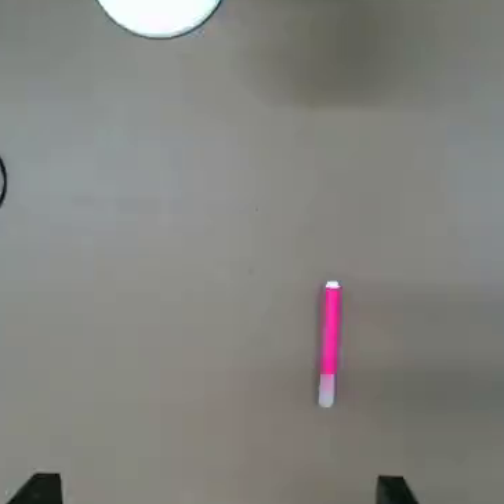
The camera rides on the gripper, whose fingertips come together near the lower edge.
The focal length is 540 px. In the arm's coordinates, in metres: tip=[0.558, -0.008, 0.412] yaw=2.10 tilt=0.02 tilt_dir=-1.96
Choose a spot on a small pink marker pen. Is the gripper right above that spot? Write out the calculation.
Small pink marker pen: pixel (333, 287)
Going straight down, the gripper lands at: (255, 315)
Offset right in the picture ≈ 0.081 m
Offset up in the picture ≈ 0.029 m
Picture right, in the arm's axes = (cos(yaw), sin(yaw)) = (cos(2.10), sin(2.10)) = (-0.505, 0.863)
Picture up, in the arm's axes = (-sin(yaw), cos(yaw)) = (-0.863, -0.505)
Move = offset right × picture right + offset up × picture up = 0.081 × (-0.505, 0.863) + 0.029 × (-0.863, -0.505) = (-0.066, 0.055) m
New position = tip + move = (0.558, -0.008) + (-0.066, 0.055) = (0.492, 0.047) m
Distance to move = √((-0.066)² + 0.055²) = 0.086 m
Lined up (within 0.02 m)? 0.086 ≥ 0.02, so no
